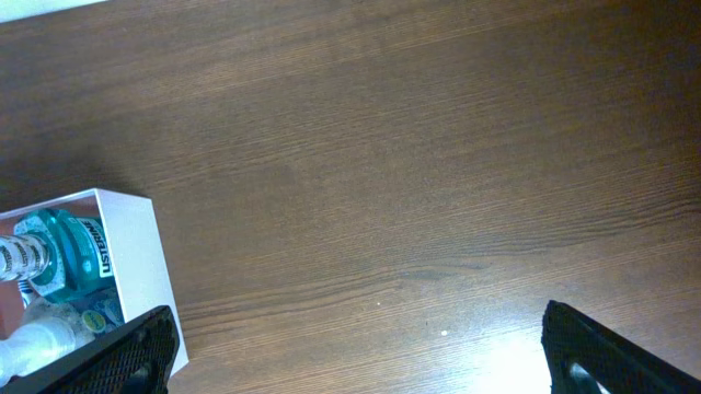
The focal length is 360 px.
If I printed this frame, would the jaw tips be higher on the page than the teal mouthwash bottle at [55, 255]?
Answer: No.
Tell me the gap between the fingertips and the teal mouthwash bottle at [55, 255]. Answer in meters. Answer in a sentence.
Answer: Right now, the teal mouthwash bottle at [55, 255] is 0.293 meters from the gripper tips.
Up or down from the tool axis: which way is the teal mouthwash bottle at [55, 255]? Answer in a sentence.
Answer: In the gripper's own frame, the vertical direction toward the teal mouthwash bottle at [55, 255] is down.
